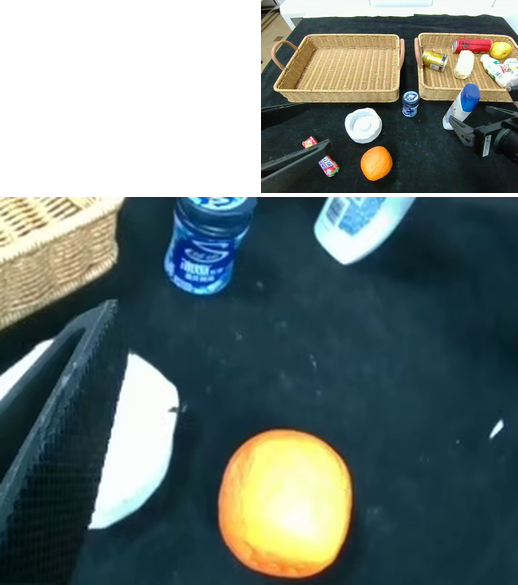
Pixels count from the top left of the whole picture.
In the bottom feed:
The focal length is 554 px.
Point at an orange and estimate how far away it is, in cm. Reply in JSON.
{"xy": [287, 505], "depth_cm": 27.0}
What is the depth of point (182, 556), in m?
0.302
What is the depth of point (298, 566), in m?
0.274
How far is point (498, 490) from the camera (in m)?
0.385
